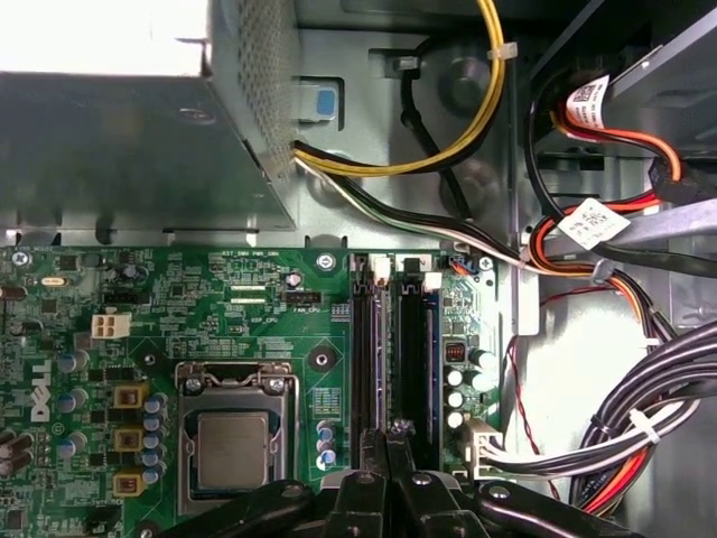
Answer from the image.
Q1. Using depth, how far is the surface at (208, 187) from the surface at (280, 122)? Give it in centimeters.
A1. roughly 3.6cm

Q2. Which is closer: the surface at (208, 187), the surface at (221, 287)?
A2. the surface at (208, 187)

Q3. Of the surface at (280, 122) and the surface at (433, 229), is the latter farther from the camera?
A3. yes

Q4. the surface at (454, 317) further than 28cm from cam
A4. no

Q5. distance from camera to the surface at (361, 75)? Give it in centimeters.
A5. roughly 21.5cm

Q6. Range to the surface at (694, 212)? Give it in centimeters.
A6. roughly 10.7cm

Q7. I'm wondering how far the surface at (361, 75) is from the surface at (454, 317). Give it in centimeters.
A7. roughly 12.4cm

